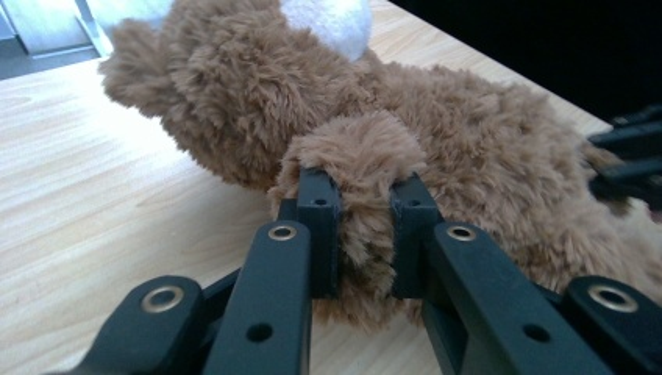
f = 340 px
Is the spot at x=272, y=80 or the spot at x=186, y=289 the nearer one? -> The spot at x=186, y=289.
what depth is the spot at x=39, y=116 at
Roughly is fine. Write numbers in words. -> Twelve inches.
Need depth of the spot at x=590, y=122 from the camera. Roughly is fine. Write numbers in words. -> Sixteen inches.
